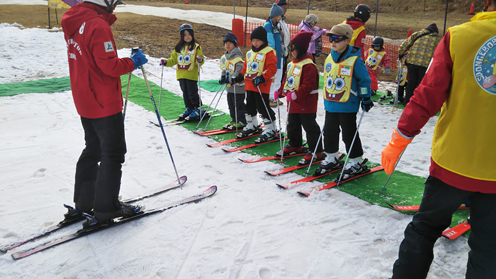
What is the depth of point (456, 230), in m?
3.217
